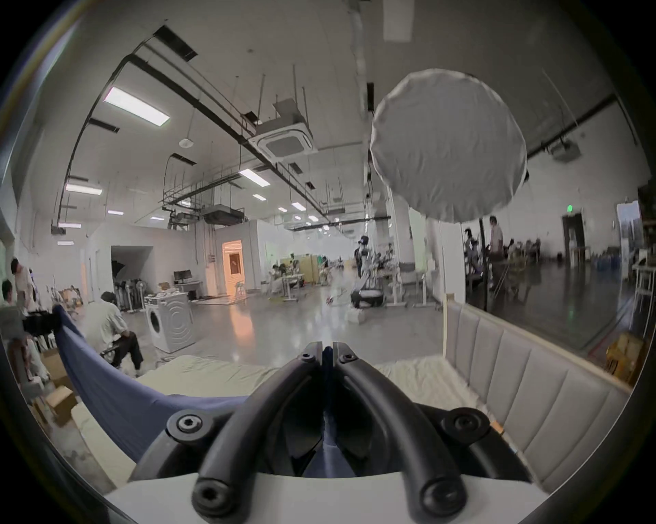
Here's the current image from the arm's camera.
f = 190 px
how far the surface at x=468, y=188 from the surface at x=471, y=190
2.1 cm
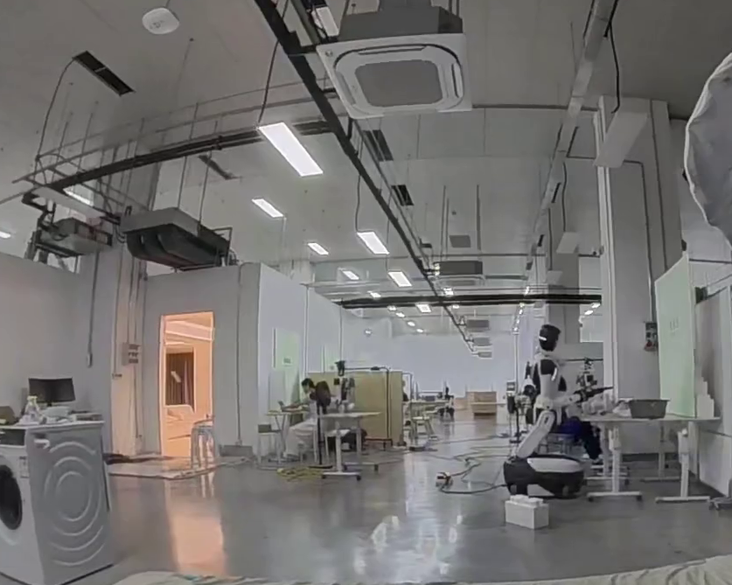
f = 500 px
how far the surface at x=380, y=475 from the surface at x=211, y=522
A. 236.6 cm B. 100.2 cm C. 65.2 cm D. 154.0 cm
A. 236.6 cm
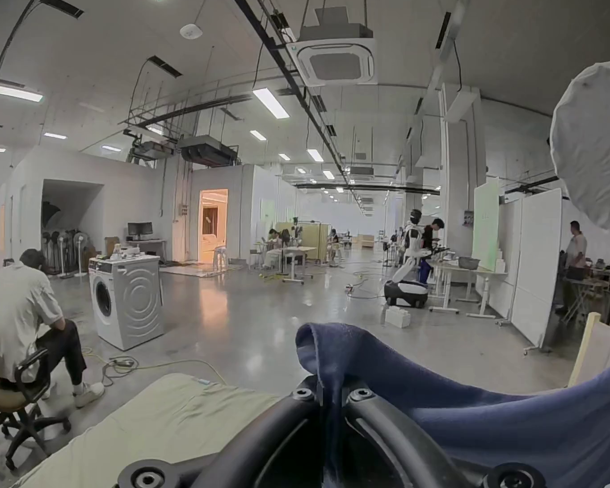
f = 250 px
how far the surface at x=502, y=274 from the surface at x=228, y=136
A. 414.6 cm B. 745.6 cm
B. 745.6 cm
